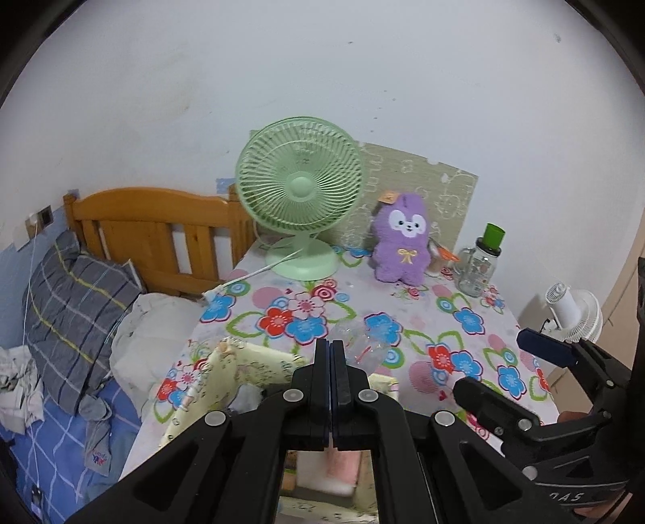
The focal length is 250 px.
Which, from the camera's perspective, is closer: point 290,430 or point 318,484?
point 290,430

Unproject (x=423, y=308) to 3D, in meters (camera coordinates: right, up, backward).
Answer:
(0.213, -0.057, -0.504)

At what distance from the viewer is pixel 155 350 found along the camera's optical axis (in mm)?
396

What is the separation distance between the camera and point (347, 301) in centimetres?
49.0

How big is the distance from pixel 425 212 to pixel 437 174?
11.1 cm

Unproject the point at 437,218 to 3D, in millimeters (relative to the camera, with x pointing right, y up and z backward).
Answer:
(303, 172, -608)

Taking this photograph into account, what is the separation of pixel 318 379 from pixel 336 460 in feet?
0.617

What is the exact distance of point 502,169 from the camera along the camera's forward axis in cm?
49.5

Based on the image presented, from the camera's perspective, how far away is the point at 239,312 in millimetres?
423

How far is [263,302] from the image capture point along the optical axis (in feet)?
1.494

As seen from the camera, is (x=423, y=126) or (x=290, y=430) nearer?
(x=290, y=430)

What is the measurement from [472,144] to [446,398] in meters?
0.584

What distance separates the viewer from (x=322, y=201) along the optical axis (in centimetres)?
39.3

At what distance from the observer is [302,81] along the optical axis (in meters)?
0.437

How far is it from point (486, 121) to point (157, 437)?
896 mm

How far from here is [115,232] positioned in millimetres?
665

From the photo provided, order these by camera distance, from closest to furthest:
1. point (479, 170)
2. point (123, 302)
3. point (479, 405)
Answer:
point (479, 405) → point (479, 170) → point (123, 302)
